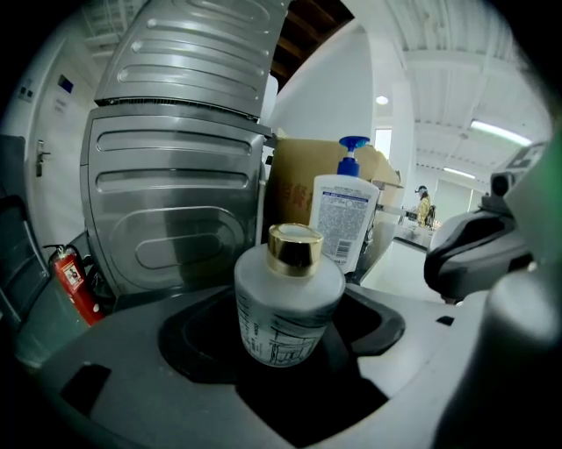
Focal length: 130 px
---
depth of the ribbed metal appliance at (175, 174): Depth: 254 mm.
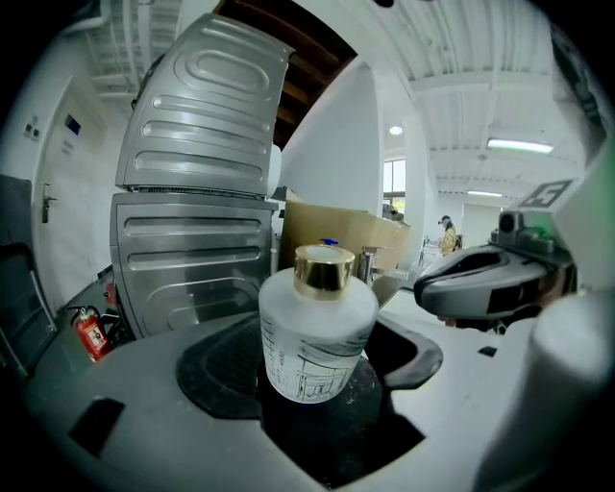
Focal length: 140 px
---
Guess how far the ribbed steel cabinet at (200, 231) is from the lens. 352 mm.
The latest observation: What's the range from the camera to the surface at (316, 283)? Roughly 72 mm from the viewpoint.
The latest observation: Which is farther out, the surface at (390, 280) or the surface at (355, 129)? The surface at (355, 129), by depth.
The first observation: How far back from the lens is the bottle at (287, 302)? Roughly 63 mm.
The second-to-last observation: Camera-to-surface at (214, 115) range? It's about 258 mm away.
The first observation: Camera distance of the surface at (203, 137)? About 265 mm from the camera.
